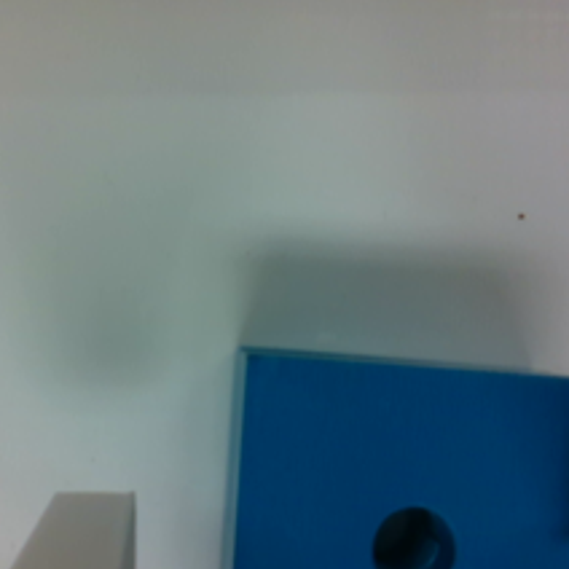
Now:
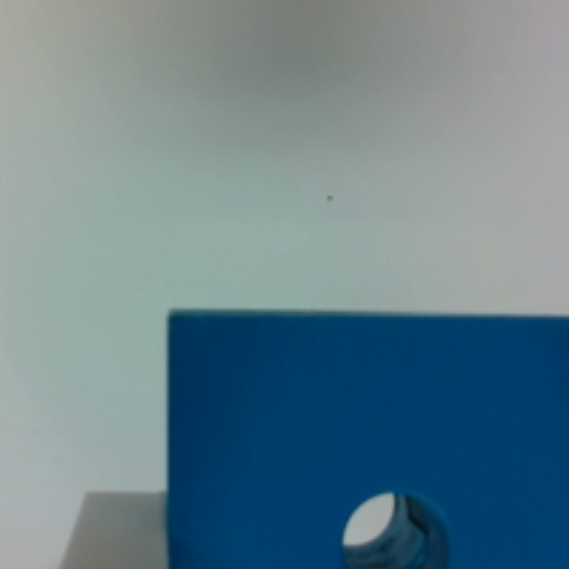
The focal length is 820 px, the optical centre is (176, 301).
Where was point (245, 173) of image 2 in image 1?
[389, 170]
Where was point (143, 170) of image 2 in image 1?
[238, 168]
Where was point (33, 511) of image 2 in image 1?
out of view
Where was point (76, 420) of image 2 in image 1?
[142, 541]
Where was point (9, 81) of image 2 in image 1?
[39, 41]
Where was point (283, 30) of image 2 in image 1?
out of view
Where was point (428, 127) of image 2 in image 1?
out of view
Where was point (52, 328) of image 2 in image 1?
[105, 404]
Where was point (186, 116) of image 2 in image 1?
[301, 88]
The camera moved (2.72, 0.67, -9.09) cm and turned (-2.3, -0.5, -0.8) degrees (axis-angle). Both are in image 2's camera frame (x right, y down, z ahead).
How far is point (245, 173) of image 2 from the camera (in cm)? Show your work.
In image 1: (389, 170)
Lens distortion: small
With the camera's turn undone = (389, 170) rotated by (2.3, 0.5, 0.8) degrees = (400, 139)
Parallax in x = 400 - 245 = 155 px
Pixels from centre = 400 - 176 = 224 px
Depth = (focal length * move right - pixels from centre * move ahead) / parallax = (820 * 2.72 - 224 * (-9.09)) / 155 = (2230.4 - (-2036.16)) / 155 = 4266.56 / 155 = 27.5 cm
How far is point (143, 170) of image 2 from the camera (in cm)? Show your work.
In image 1: (238, 168)
Lens distortion: small
With the camera's turn undone = (238, 168) rotated by (2.3, 0.5, 0.8) degrees = (248, 135)
Parallax in x = 248 - 143 = 105 px
Pixels from centre = 248 - 176 = 72 px
Depth = (focal length * move right - pixels from centre * move ahead) / parallax = (820 * 2.72 - 72 * (-9.09)) / 105 = (2230.4 - (-654.48)) / 105 = 2884.88 / 105 = 27.5 cm
